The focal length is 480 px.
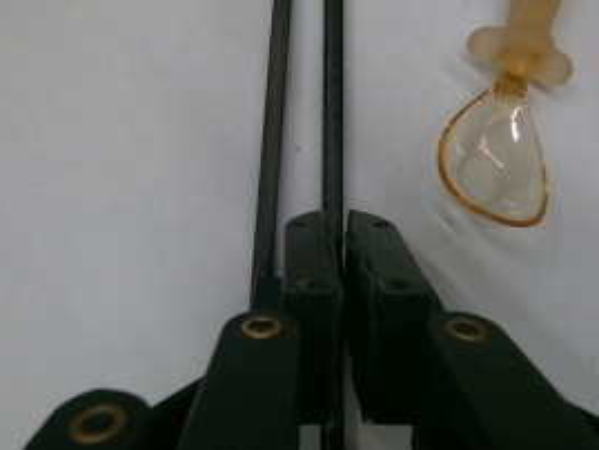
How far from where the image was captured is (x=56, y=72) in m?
0.131

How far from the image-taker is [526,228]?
11.9 cm

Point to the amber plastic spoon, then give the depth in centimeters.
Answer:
(497, 157), 12.3 centimeters

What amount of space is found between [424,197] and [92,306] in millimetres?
84

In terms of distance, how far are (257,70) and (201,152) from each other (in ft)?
0.094

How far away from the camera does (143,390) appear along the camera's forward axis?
0.346 ft

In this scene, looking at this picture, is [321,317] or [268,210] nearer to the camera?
[321,317]

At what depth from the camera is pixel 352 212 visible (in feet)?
0.360

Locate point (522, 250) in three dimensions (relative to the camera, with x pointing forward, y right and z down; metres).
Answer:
(0.117, 0.053, 0.006)

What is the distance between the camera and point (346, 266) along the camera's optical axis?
0.094 meters

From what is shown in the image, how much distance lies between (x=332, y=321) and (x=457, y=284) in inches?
1.98

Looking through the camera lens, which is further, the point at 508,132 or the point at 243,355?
the point at 508,132

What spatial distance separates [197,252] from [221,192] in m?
0.016

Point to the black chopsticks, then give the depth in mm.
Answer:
(332, 90), 128 mm

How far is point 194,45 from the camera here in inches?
5.29

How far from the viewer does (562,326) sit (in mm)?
112

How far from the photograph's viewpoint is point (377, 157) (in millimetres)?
124

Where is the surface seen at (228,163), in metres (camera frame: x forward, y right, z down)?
(0.123, -0.018, -0.016)
